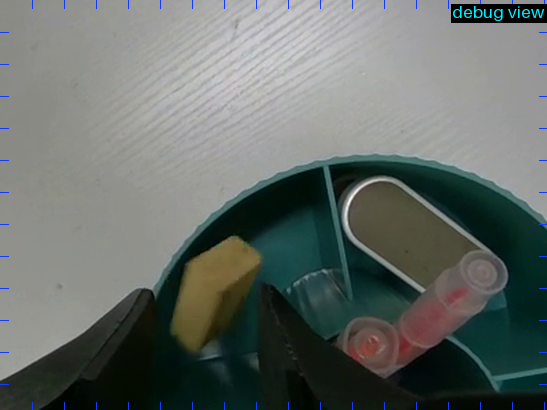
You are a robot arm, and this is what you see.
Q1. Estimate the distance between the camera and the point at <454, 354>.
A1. 167 millimeters

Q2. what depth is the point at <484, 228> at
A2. 197 millimeters

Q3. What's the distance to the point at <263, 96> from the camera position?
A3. 257 millimeters

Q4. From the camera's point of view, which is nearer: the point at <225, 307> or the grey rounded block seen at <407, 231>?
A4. the point at <225, 307>

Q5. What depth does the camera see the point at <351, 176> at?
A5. 194 millimeters

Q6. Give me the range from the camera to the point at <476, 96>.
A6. 258 millimeters

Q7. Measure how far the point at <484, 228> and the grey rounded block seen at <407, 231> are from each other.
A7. 27 millimeters

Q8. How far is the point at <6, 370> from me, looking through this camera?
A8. 259 millimeters

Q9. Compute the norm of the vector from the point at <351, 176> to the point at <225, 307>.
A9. 76 millimeters

